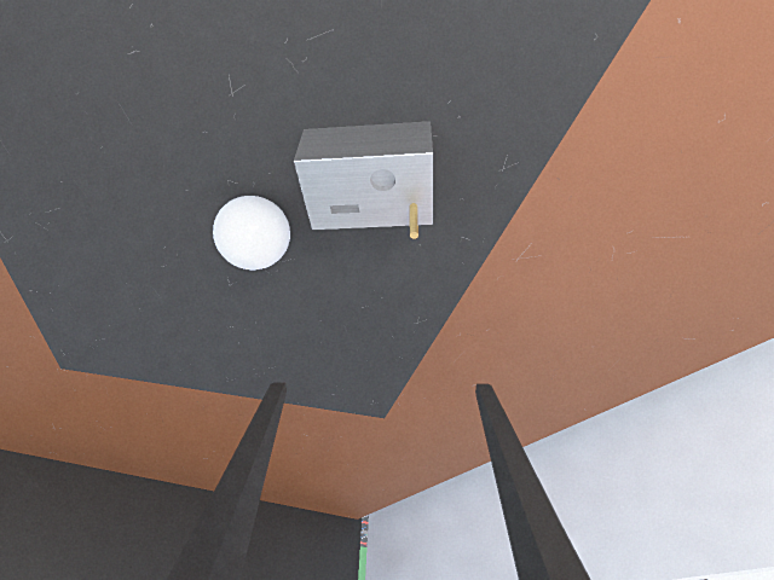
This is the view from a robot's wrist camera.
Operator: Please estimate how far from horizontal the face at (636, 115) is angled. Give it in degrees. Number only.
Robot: 0
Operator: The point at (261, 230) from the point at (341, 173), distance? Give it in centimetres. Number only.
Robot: 8
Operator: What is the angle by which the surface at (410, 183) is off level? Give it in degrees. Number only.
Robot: 0
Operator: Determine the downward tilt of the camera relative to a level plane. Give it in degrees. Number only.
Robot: 42
